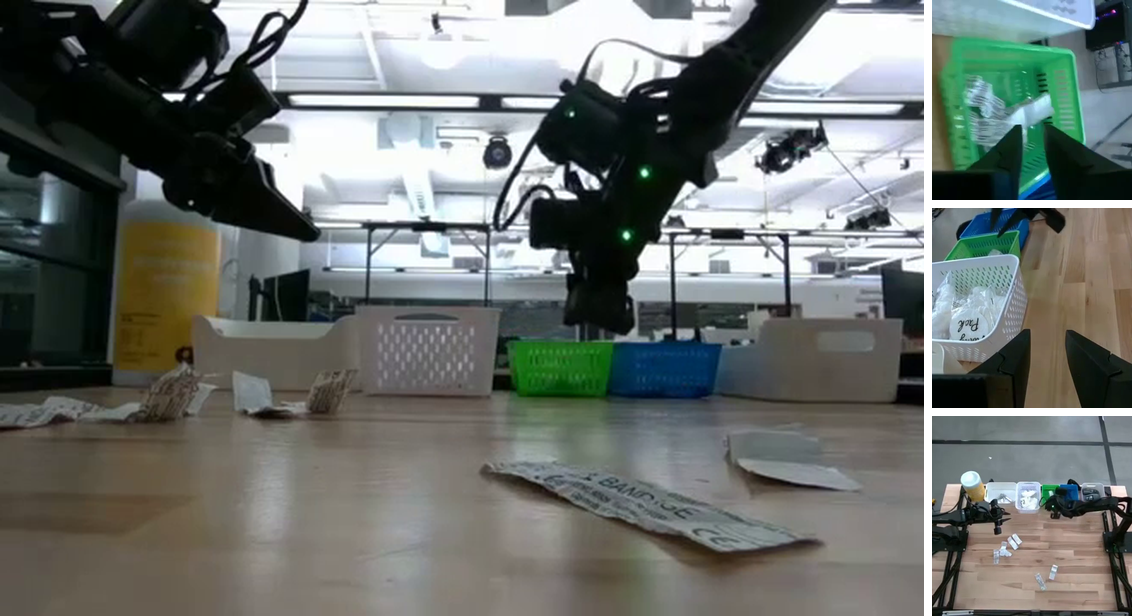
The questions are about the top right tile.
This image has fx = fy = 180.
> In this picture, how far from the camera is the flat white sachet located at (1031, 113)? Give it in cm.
18.8 cm from the camera.
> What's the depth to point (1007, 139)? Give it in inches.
Roughly 3.2 in.
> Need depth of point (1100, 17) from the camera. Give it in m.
Its depth is about 2.163 m.
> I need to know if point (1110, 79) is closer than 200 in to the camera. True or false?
true
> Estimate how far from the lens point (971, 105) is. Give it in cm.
15.3 cm or so.
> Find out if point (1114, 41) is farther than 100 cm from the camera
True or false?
true
